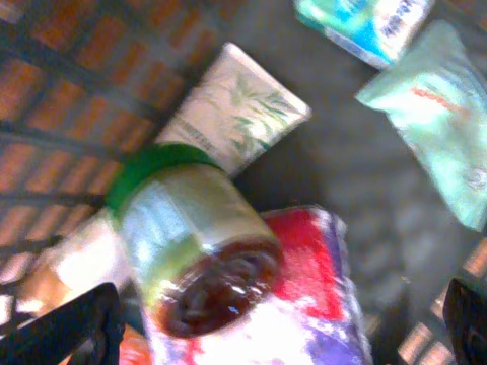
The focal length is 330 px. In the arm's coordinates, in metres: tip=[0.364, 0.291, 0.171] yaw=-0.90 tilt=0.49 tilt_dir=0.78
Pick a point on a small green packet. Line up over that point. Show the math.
Small green packet: at (483, 158)
Going straight down, the gripper lands at: (292, 247)
Error right in the picture ~ 0.115 m
Error up in the picture ~ 0.054 m
Picture right, in the arm's axes = (cos(yaw), sin(yaw)) = (cos(-0.90), sin(-0.90)) = (0.622, -0.783)
Picture up, in the arm's axes = (-sin(yaw), cos(yaw)) = (0.783, 0.622)
Move = error right * picture right + error up * picture up = 0.115 * (0.622, -0.783) + 0.054 * (0.783, 0.622) = (0.114, -0.056) m
New position = tip + move = (0.364, 0.291) + (0.114, -0.056) = (0.478, 0.235) m
Distance to move = sqrt(0.114**2 + (-0.056)**2) = 0.127 m
Lined up before moving (within 0.02 m)? 0.127 >= 0.02, so no
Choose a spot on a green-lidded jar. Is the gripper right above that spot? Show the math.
Green-lidded jar: at (201, 241)
Going straight down, the gripper lands at: (292, 247)
Error right in the picture ~ -0.035 m
Error up in the picture ~ 0.012 m
Picture right, in the arm's axes = (cos(yaw), sin(yaw)) = (cos(-0.90), sin(-0.90)) = (0.622, -0.783)
Picture up, in the arm's axes = (-sin(yaw), cos(yaw)) = (0.783, 0.622)
Move = error right * picture right + error up * picture up = -0.035 * (0.622, -0.783) + 0.012 * (0.783, 0.622) = (-0.012, 0.035) m
New position = tip + move = (0.364, 0.291) + (-0.012, 0.035) = (0.352, 0.326) m
Distance to move = sqrt((-0.012)**2 + 0.035**2) = 0.037 m
Lined up (within 0.02 m)? 0.037 >= 0.02, so no
